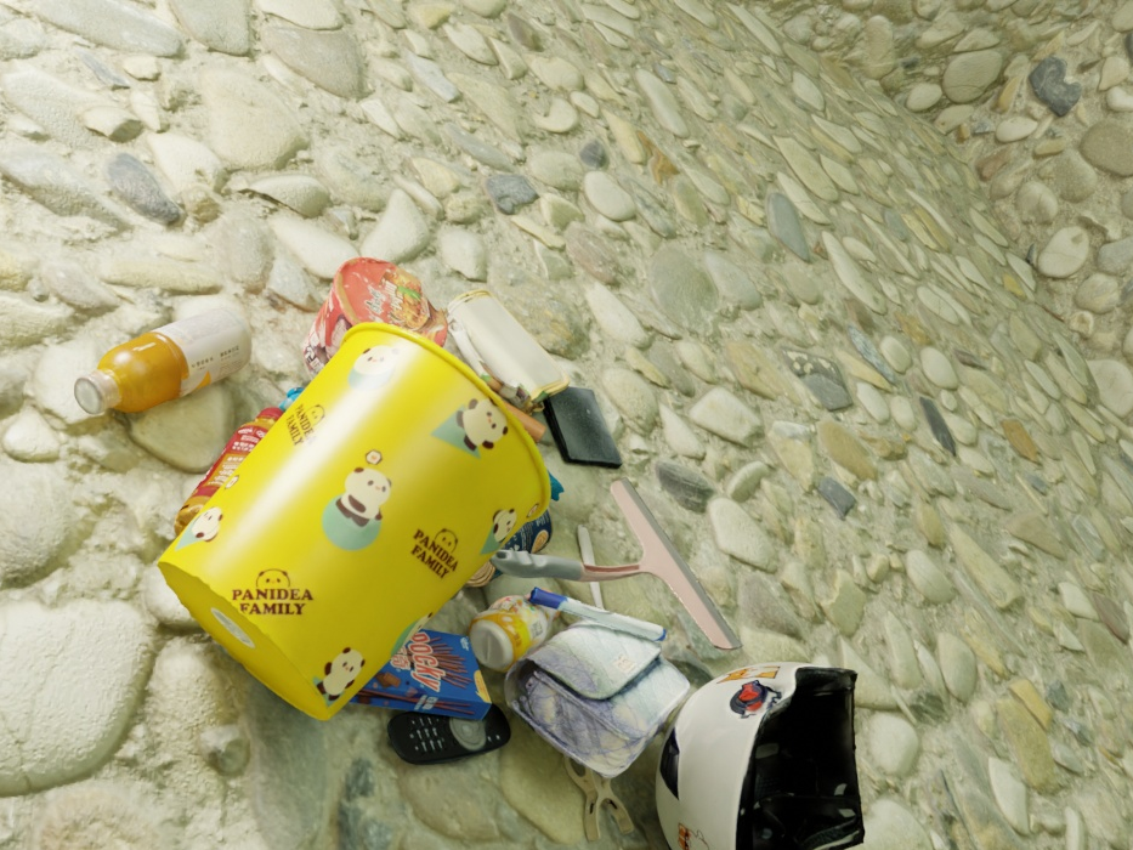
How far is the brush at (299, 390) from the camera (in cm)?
120.2
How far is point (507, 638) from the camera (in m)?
1.07
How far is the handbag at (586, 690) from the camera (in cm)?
107.4
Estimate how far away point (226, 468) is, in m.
1.00
